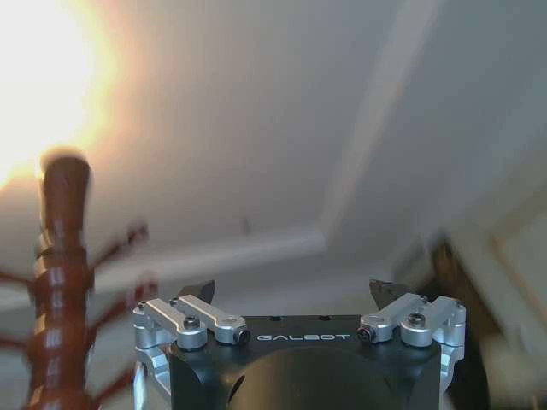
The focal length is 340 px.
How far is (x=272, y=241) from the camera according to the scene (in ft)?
7.048

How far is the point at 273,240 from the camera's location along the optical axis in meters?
2.150

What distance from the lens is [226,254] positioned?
208.0 centimetres
